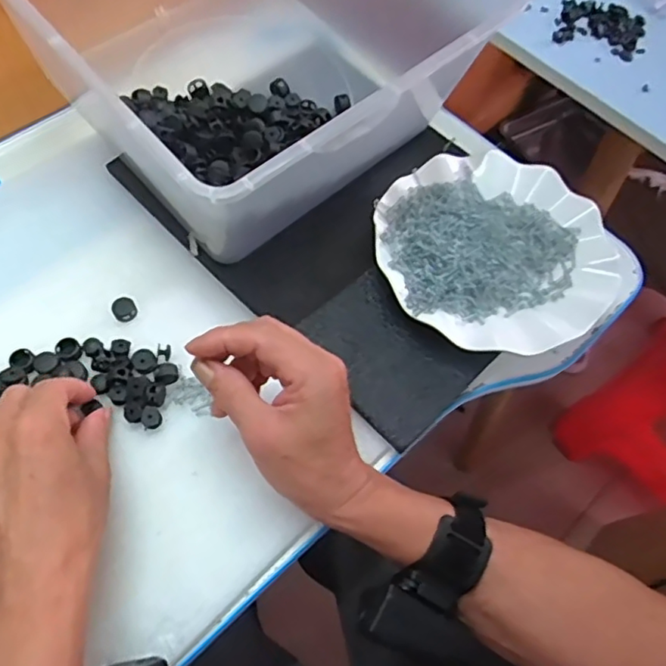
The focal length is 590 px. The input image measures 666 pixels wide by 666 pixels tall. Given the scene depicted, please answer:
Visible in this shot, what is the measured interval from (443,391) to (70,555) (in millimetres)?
256

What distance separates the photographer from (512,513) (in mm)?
1147

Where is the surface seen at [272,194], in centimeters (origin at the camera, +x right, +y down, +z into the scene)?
(-4.1, -9.5, 40.8)

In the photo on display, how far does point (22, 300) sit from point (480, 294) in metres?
0.344

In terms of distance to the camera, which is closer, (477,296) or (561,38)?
(477,296)

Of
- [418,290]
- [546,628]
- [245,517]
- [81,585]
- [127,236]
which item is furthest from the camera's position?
[127,236]

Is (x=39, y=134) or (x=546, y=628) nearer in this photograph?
(x=546, y=628)

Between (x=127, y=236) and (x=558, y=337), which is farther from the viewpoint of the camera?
(x=127, y=236)

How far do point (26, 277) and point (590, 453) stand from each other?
1053mm

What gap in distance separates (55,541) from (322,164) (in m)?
0.312

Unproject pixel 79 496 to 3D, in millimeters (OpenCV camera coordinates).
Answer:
(-139, 89, 326)

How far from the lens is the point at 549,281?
46.7cm

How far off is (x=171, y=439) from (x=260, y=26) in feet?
1.358

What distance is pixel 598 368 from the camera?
1265 mm

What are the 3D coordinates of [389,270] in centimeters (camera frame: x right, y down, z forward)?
(4.2, -4.7, 44.7)

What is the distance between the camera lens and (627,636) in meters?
0.339

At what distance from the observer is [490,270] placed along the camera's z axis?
18.19 inches

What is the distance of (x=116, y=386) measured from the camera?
0.415 m

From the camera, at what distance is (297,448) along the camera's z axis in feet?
1.096

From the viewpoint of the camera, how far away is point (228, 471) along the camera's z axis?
40.0cm

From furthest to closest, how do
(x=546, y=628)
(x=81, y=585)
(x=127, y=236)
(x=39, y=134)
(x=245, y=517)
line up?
(x=39, y=134)
(x=127, y=236)
(x=245, y=517)
(x=546, y=628)
(x=81, y=585)

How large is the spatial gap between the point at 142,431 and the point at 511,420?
0.881m

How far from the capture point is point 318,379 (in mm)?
336
